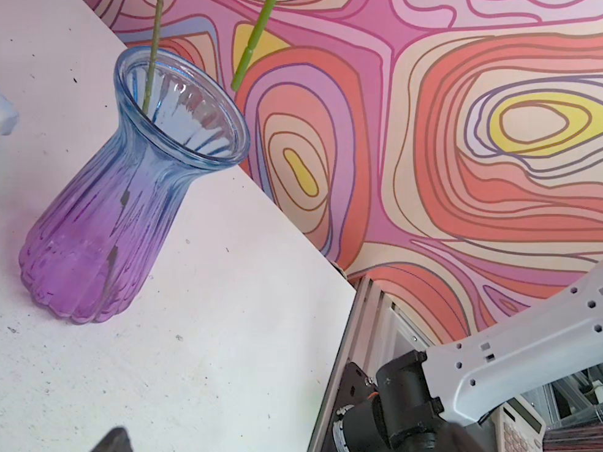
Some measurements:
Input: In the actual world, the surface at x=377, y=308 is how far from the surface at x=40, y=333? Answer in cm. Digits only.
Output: 52.7
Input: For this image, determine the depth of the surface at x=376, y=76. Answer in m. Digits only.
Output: 0.621
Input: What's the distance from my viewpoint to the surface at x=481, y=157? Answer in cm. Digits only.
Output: 62.4
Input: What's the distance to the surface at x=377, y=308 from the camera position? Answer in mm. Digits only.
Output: 727
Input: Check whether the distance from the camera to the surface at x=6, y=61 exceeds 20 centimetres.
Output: yes
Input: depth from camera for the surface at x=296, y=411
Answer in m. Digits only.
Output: 0.481
